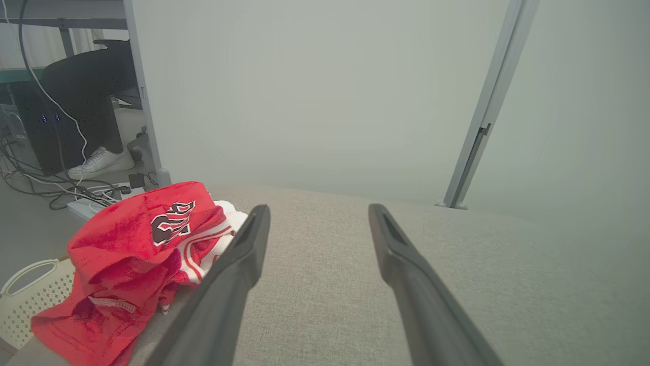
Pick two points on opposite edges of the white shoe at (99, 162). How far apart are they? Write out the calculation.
Real size ≈ 14.0 cm
Edges: (97, 149), (102, 174)
Size in pixels = √((102 − 97)² + (174 − 149)²) = 25 px
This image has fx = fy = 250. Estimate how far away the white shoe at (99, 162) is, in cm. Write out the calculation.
Depth = focal length × real size ÷ size in pixels = 250 × 14.0 ÷ 25 = 140.0 cm
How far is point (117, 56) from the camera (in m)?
1.281
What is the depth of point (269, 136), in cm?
78.5
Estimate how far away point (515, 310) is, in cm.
28.0
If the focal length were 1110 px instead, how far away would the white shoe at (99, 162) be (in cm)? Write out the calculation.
Depth = focal length × real size ÷ size in pixels = 1110 × 14.0 ÷ 25 = 621.6 cm
